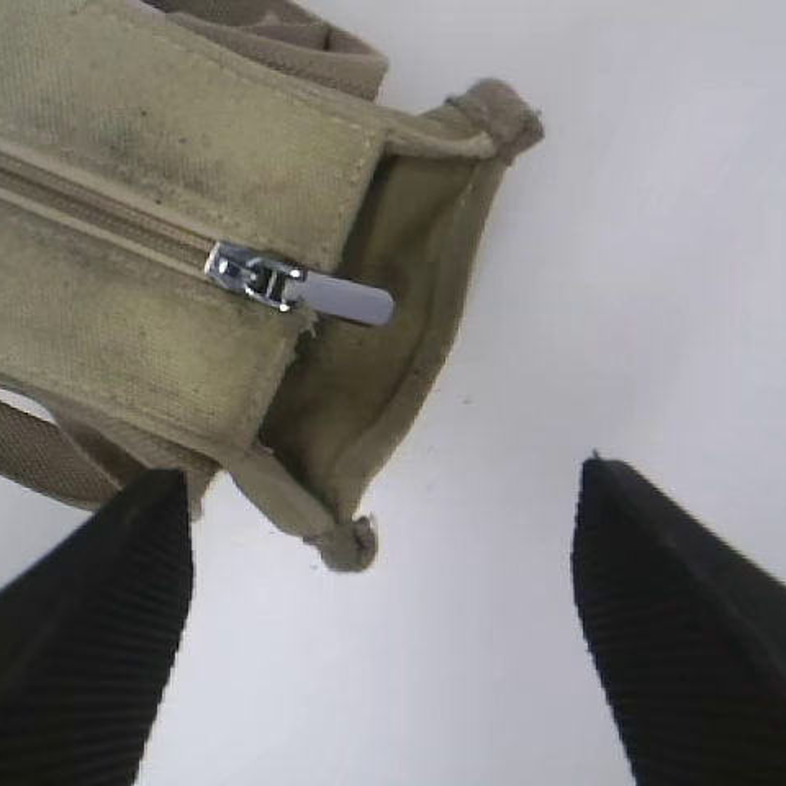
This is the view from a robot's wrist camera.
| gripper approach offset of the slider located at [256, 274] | 7.4 cm |
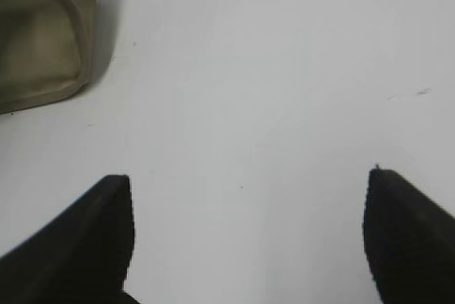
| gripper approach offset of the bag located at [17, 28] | 29.6 cm |
